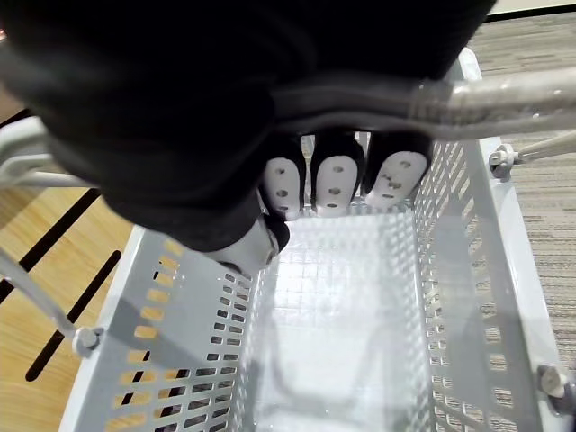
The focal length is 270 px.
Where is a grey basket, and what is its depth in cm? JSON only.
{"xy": [397, 319], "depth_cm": 31.6}
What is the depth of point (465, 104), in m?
0.06
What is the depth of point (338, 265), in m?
0.36
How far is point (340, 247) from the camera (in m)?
0.37
